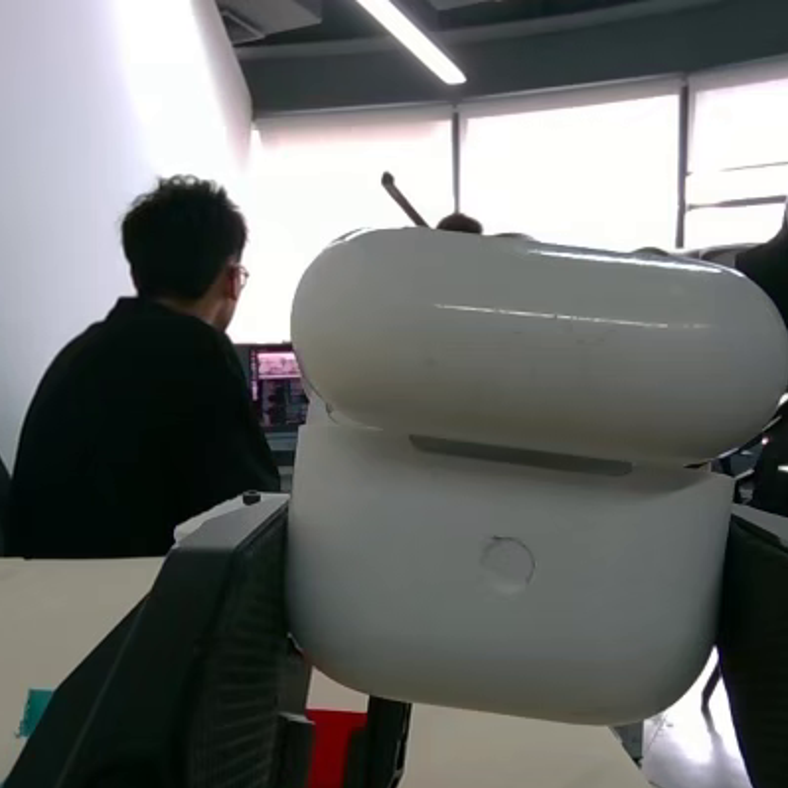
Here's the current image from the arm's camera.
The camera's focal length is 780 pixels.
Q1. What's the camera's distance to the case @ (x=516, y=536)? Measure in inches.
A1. 3.3 in.

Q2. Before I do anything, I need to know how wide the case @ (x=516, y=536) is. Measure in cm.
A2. 4.9 cm.

